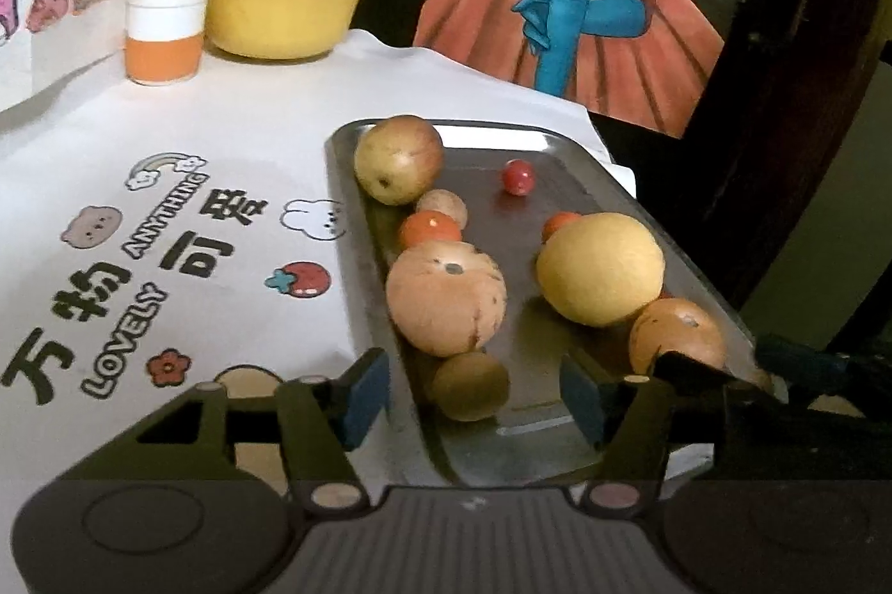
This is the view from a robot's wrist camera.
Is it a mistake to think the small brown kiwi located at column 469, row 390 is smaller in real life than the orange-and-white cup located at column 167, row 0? No
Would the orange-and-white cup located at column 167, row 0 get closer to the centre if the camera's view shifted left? Yes
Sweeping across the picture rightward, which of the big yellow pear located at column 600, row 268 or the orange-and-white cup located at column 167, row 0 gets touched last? The big yellow pear
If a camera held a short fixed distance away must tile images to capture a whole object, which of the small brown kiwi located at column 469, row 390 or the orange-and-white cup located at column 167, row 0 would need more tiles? The orange-and-white cup
